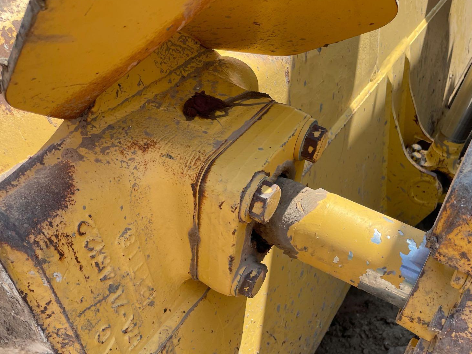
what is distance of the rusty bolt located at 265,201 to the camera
0.608 metres.
